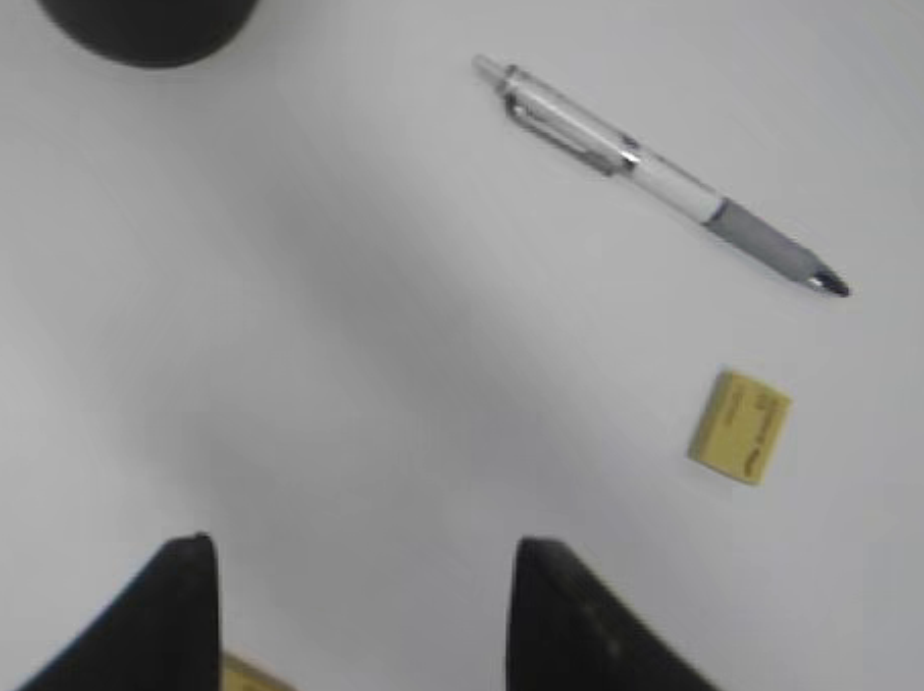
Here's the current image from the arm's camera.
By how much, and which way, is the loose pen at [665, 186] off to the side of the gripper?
right 10.4 centimeters
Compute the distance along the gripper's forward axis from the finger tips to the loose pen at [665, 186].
approximately 23.4 centimeters
